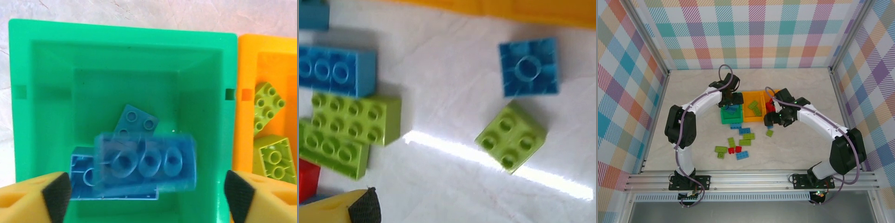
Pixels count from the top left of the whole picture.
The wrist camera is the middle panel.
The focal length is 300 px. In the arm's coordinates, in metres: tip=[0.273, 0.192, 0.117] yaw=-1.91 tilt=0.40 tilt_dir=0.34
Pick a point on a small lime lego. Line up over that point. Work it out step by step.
Small lime lego: pixel (510, 135)
Spot straight below the gripper: (529, 129)
Offset right in the image ≈ -0.011 m
Offset up in the image ≈ -0.005 m
Image right, in the arm's axes = (cos(yaw), sin(yaw)) = (cos(-1.91), sin(-1.91)) = (-0.333, -0.943)
Image up, in the arm's axes = (-sin(yaw), cos(yaw)) = (0.943, -0.333)
Move = offset right × image right + offset up × image up = -0.011 × (-0.333, -0.943) + (-0.005) × (0.943, -0.333) = (-0.001, 0.012) m
New position = tip + move = (0.273, 0.192) + (-0.001, 0.012) = (0.272, 0.204) m
Distance to move = √((-0.001)² + 0.012²) = 0.012 m
Lined up already (within 0.02 m)? 0.012 < 0.02, so yes
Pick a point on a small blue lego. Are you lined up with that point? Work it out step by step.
Small blue lego: pixel (529, 65)
Spot straight below the gripper: (529, 129)
Offset right in the image ≈ 0.000 m
Offset up in the image ≈ 0.037 m
Image right, in the arm's axes = (cos(yaw), sin(yaw)) = (cos(-1.91), sin(-1.91)) = (-0.333, -0.943)
Image up, in the arm's axes = (-sin(yaw), cos(yaw)) = (0.943, -0.333)
Move = offset right × image right + offset up × image up = 0.000 × (-0.333, -0.943) + 0.037 × (0.943, -0.333) = (0.035, -0.012) m
New position = tip + move = (0.273, 0.192) + (0.035, -0.012) = (0.308, 0.180) m
Distance to move = √(0.035² + (-0.012)²) = 0.037 m
Lined up (within 0.02 m)? 0.037 ≥ 0.02, so no
